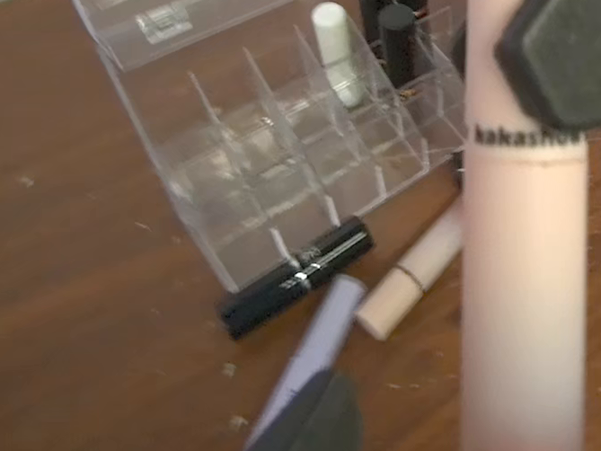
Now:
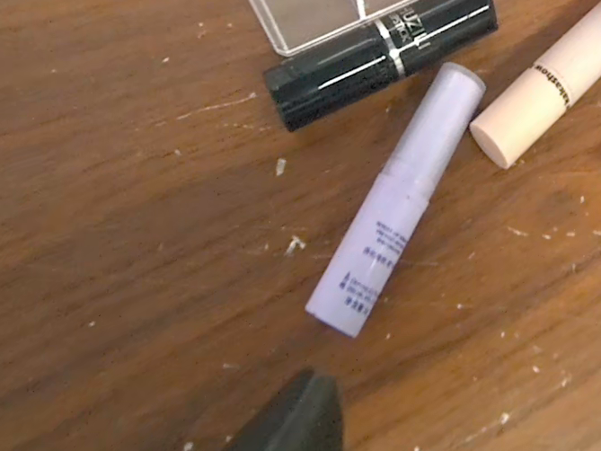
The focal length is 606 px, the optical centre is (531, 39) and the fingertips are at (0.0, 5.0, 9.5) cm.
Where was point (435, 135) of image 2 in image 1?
[331, 325]
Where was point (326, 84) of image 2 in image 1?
[257, 304]
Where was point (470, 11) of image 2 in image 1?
[352, 238]
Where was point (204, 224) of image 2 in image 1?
[176, 418]
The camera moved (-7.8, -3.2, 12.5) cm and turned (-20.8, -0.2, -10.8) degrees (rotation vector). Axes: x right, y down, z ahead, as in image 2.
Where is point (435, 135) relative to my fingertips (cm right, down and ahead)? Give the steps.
Match in image 1: (331, 325)
Lens distortion: small
Corrected for the turn = (331, 325) rotated by (20.8, 0.2, 10.8) degrees = (324, 50)
Shift in x = 324 − 435 = -111 px
Pixels from centre = 324 − 531 = -207 px
Depth = (focal length × move right − pixels from centre × move ahead) ÷ shift = (606 × (-7.8) − (-207) × 12.5) ÷ (-111) = (-4726.8 − (-2587.5)) ÷ (-111) = -2139.3 ÷ (-111) = 19.3 cm
Right of the camera ≈ -3.0 cm
Down from the camera ≈ 2.8 cm
Offset = (right, down, depth) − fingertips = (-3.0, 2.8, 19.3) − (0.0, 5.0, 9.5) = (-3.0, -2.2, 9.8) cm
Would closing now pinch that exact spot? no
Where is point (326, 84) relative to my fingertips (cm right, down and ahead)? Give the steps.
Match in image 1: (257, 304)
Lens distortion: small
Corrected for the turn = (257, 304) rotated by (20.8, 0.2, 10.8) degrees = (257, 20)
Shift in x = 257 − 326 = -69 px
Pixels from centre = 257 − 531 = -274 px
Depth = (focal length × move right − pixels from centre × move ahead) ÷ shift = (606 × (-7.8) − (-274) × 12.5) ÷ (-69) = (-4726.8 − (-3425)) ÷ (-69) = -1301.8 ÷ (-69) = 18.9 cm
Right of the camera = (x − centre x) × depth ÷ focal length = (326 − 531) × 18.9 ÷ 606 = -6.4 cm
Down from the camera = (y − centre y) × depth ÷ focal length = (84 − 39) × 18.9 ÷ 606 = 1.4 cm
Offset = (right, down, depth) − fingertips = (-6.4, 1.4, 18.9) − (0.0, 5.0, 9.5) = (-6.4, -3.6, 9.4) cm
Would closing now pinch that exact spot? no
